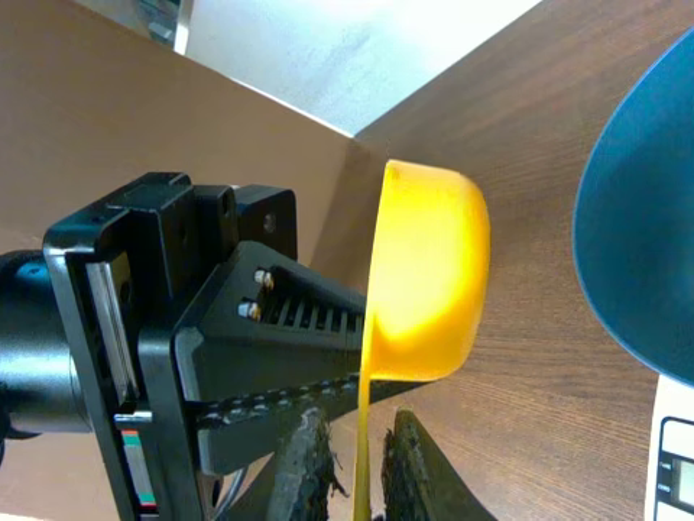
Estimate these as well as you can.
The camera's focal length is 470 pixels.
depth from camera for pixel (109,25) 84.3 cm
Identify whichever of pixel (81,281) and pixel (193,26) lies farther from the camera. pixel (193,26)
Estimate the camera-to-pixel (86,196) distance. 80.2 cm
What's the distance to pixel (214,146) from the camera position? 89.6 cm
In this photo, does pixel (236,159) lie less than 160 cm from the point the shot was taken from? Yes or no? yes
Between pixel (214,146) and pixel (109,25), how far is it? 27.3 cm
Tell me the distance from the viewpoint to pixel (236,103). 92.0 cm
